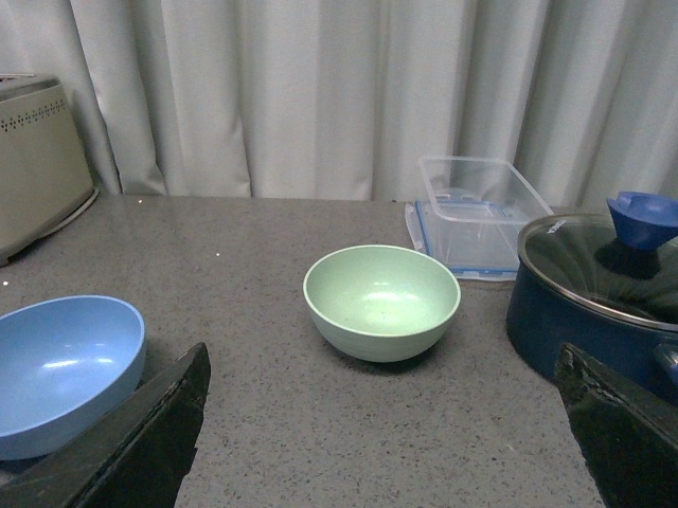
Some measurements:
[INFO] lens-to-pale mint-green round plastic bowl at pixel (x=382, y=302) distance: 434 millimeters
[INFO] the pale mint-green round plastic bowl at pixel (x=382, y=302) horizontal side vs hand: Right
